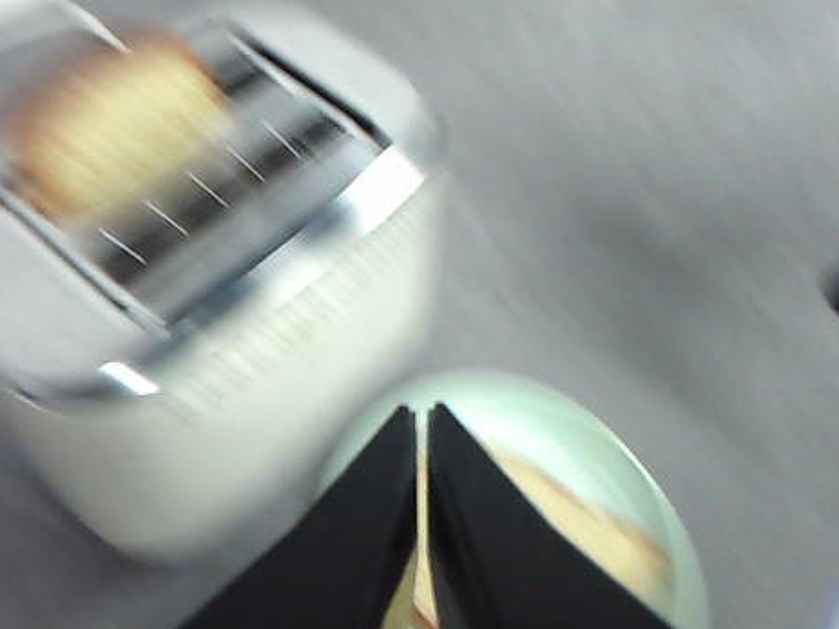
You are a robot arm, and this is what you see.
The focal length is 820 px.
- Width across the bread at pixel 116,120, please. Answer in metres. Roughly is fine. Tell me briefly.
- Just about 0.07m.
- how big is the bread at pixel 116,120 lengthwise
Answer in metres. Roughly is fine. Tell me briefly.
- It comes to about 0.10m.
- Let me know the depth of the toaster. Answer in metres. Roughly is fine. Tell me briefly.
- It's about 0.34m away.
